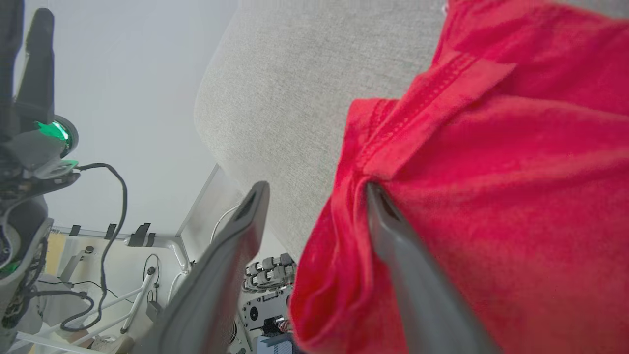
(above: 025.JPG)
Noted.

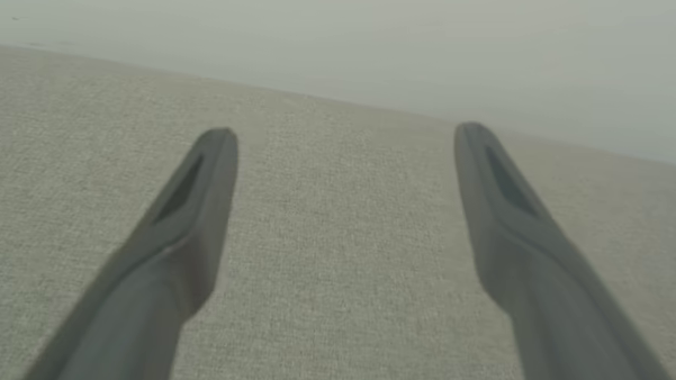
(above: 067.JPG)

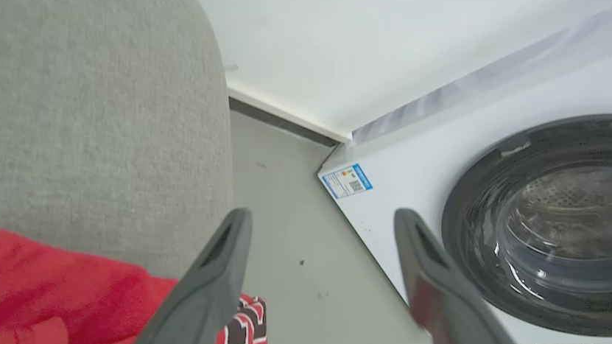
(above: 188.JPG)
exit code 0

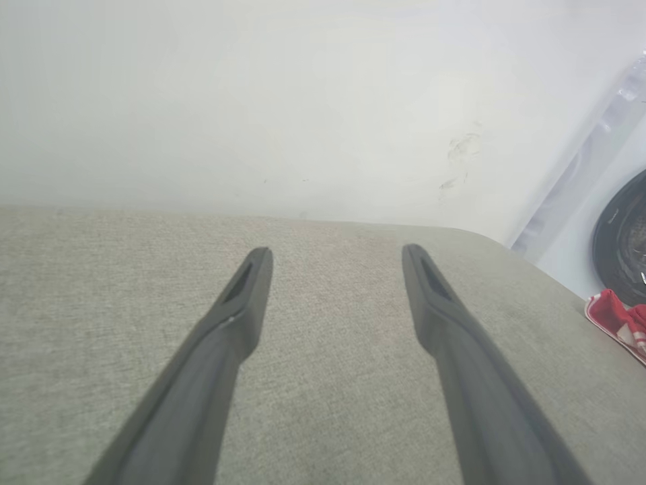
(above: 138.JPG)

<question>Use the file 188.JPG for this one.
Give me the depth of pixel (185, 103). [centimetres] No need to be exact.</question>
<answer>23cm</answer>
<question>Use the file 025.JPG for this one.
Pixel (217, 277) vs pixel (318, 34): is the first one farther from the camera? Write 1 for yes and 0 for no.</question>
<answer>0</answer>
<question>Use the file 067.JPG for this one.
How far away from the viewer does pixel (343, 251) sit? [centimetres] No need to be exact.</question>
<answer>32cm</answer>
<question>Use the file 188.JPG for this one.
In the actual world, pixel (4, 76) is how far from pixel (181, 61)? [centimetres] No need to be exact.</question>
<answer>10cm</answer>
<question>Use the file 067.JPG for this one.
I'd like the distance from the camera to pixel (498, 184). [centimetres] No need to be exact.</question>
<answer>9cm</answer>
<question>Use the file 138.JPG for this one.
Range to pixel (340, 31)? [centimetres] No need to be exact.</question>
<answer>45cm</answer>
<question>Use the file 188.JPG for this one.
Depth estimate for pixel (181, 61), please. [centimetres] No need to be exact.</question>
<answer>23cm</answer>
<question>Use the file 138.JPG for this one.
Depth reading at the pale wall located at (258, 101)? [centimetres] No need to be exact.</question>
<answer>46cm</answer>
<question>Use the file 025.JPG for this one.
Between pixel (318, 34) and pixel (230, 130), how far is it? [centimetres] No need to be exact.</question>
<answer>14cm</answer>
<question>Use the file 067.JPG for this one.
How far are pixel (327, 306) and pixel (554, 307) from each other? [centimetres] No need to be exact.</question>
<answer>22cm</answer>
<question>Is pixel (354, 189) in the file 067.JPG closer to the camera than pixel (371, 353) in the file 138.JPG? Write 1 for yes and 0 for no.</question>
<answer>0</answer>
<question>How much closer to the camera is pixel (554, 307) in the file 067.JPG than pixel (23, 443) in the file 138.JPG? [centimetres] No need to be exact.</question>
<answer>5cm</answer>
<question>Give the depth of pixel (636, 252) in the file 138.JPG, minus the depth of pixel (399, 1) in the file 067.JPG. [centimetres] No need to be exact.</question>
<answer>15cm</answer>
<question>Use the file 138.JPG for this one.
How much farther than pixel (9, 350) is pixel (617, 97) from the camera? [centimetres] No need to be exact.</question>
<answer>60cm</answer>
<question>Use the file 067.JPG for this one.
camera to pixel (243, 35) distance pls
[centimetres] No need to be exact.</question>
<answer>65cm</answer>
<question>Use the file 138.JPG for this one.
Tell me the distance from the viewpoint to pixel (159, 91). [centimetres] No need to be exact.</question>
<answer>40cm</answer>
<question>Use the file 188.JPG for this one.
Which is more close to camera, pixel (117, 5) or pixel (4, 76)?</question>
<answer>Pixel (4, 76)</answer>
